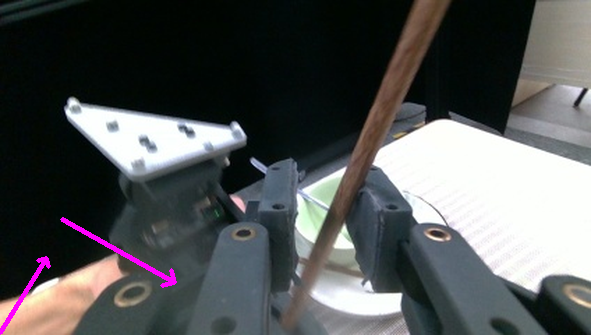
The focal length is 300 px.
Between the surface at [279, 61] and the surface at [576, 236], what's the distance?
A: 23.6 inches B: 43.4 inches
B

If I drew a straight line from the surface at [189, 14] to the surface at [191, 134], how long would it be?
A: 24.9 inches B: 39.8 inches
B

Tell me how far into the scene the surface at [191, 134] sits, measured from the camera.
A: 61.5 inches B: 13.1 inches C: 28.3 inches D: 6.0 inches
D

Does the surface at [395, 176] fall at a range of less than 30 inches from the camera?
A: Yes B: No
A

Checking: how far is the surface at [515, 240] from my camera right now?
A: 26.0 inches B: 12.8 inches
B

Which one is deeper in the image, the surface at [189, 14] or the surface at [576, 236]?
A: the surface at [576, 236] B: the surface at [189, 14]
B

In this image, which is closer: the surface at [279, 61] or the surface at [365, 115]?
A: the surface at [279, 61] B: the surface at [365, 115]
A

